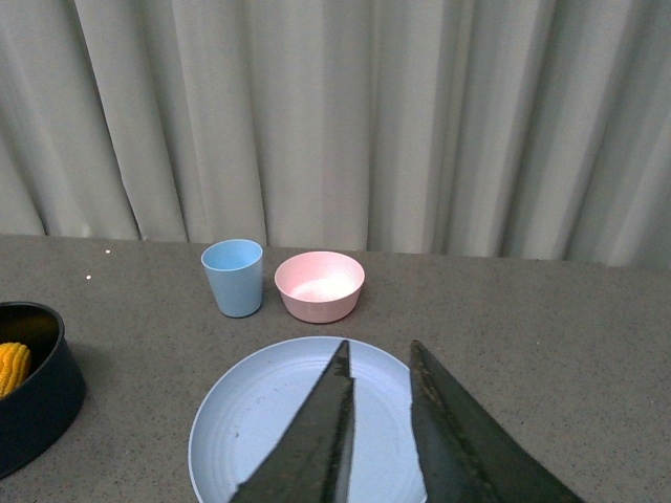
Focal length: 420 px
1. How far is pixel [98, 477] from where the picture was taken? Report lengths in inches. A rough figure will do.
~15 in
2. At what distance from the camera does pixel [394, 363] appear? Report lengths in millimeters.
~443 mm
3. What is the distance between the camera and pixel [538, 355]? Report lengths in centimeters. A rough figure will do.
~49 cm
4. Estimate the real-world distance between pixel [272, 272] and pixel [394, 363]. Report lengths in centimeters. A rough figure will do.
~28 cm
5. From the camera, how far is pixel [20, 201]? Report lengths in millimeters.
~727 mm
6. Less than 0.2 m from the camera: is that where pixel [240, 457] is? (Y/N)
N
